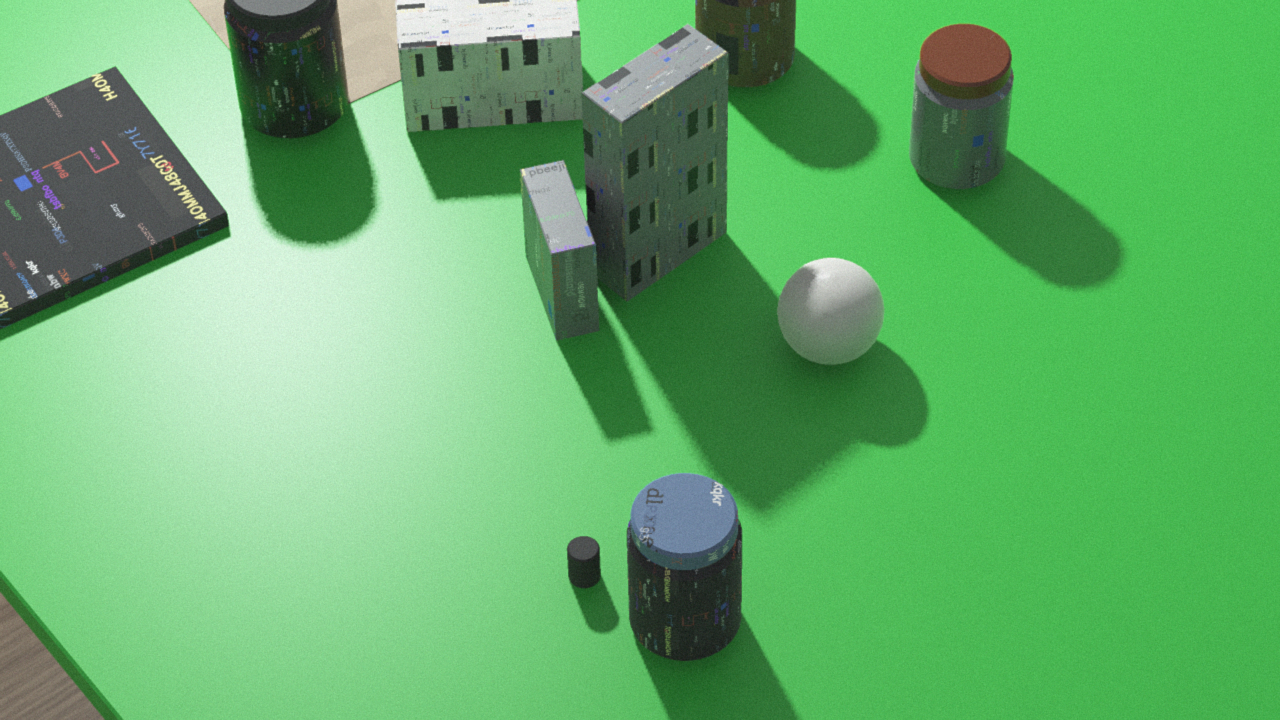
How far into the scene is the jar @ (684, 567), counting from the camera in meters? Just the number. 1.74
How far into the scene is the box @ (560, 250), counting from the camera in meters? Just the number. 1.91
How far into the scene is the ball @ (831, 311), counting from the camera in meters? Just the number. 1.91
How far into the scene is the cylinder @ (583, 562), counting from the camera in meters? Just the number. 1.83
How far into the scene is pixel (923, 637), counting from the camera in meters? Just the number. 1.82
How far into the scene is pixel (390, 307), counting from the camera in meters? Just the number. 2.00
